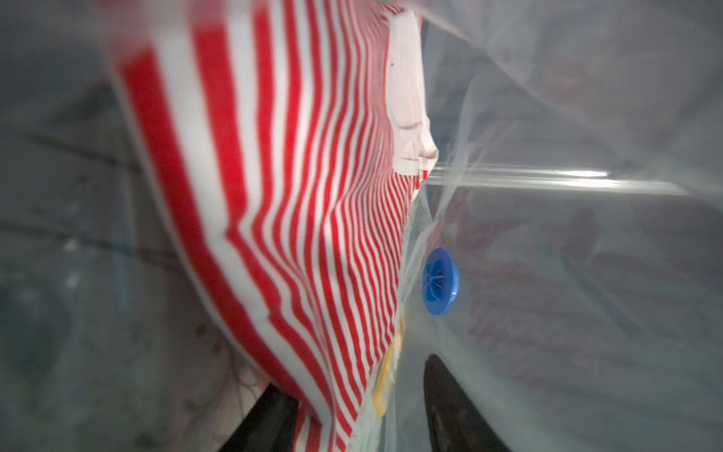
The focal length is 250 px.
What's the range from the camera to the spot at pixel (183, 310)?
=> 72 mm.
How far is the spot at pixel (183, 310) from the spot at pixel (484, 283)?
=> Looks like 551 mm.
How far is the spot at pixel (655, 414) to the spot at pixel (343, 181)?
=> It comes to 607 mm.
